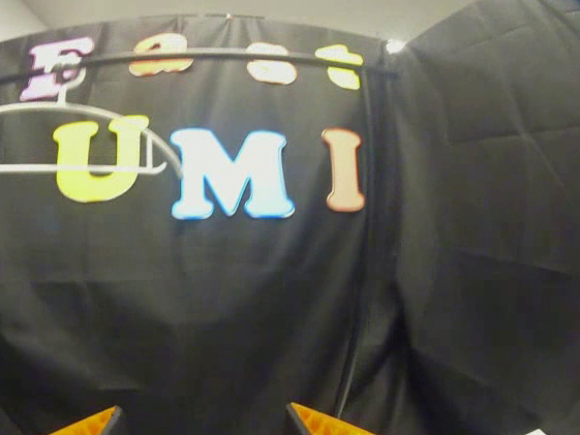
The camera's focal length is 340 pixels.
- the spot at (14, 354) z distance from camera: 62 centimetres
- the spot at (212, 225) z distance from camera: 88 centimetres
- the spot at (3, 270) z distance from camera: 66 centimetres
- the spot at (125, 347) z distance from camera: 74 centimetres
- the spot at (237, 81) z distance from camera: 100 centimetres
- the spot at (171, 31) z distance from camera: 101 centimetres
